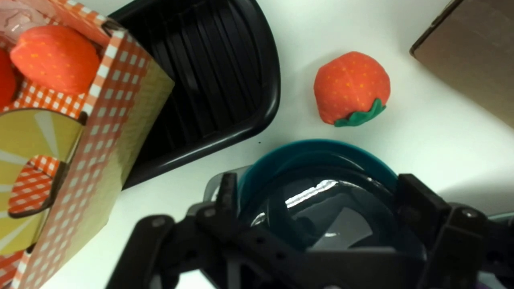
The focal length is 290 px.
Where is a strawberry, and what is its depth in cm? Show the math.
Pixel: (351, 90)
Endpoints: (317, 106), (386, 72)
Size in pixels = √((386 − 317)² + (106 − 72)²) = 77 px
Actual size ≈ 5.4 cm
Distance = focal length × actual size ÷ size in pixels = 290 × 5.4 ÷ 77 = 20.3 cm
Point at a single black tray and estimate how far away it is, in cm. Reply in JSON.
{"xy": [209, 68], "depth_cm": 27.4}
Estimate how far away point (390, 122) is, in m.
0.242
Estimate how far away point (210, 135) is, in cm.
24.9
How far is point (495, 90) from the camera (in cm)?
18.6
